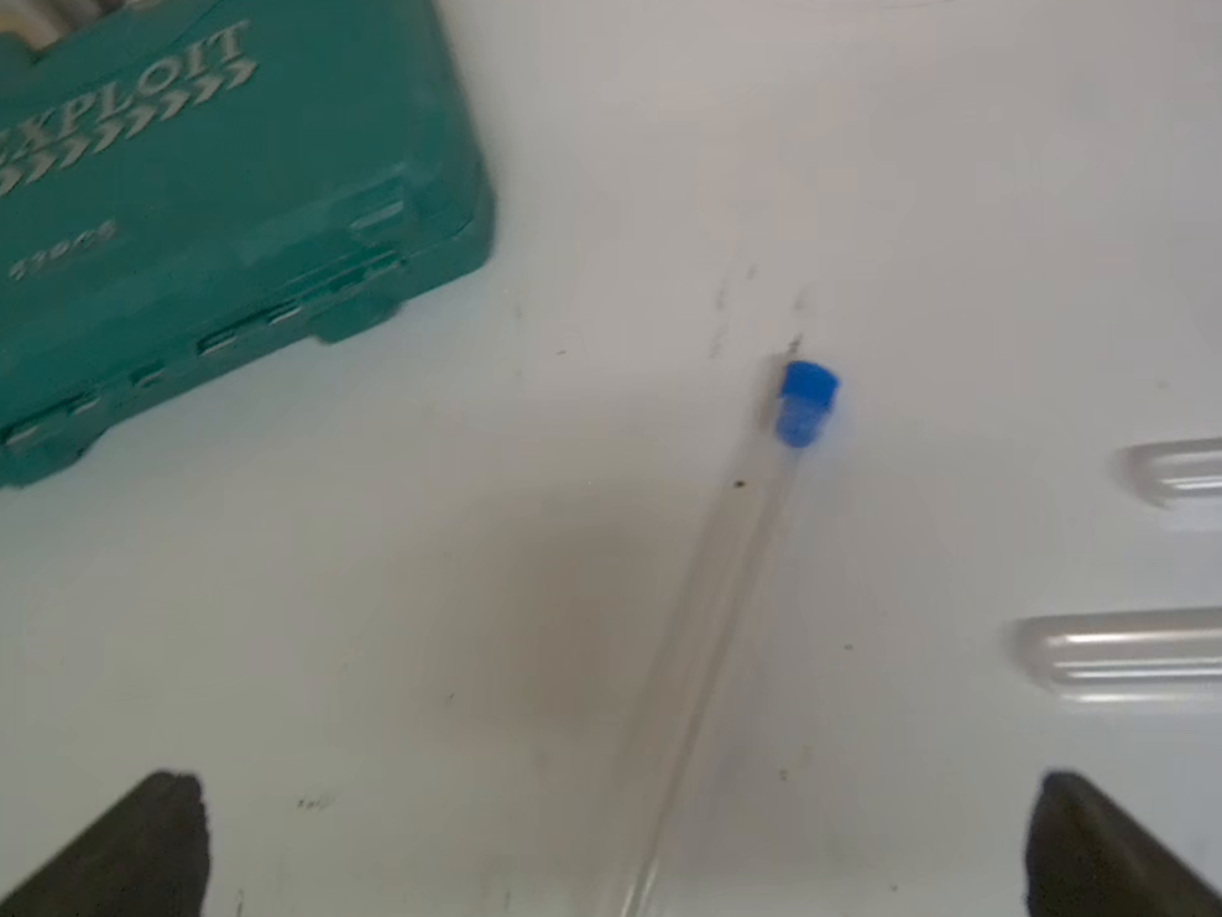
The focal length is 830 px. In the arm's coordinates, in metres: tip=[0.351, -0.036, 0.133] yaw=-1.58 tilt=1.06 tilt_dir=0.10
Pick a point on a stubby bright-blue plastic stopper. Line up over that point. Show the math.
Stubby bright-blue plastic stopper: at (805, 397)
Going straight down, the gripper lands at: (724, 876)
Error right in the picture ~ 0.033 m
Error up in the picture ~ 0.106 m
Picture right, in the arm's axes = (cos(yaw), sin(yaw)) = (cos(-1.58), sin(-1.58)) = (-0.009, -1.000)
Picture up, in the arm's axes = (-sin(yaw), cos(yaw)) = (1.000, -0.009)
Move = error right * picture right + error up * picture up = 0.033 * (-0.009, -1.000) + 0.106 * (1.000, -0.009) = (0.106, -0.034) m
New position = tip + move = (0.351, -0.036) + (0.106, -0.034) = (0.457, -0.070) m
Length of the move = sqrt(0.106**2 + (-0.034)**2) = 0.111 m
Lined up already (within 0.02 m)? 0.111 >= 0.02, so no
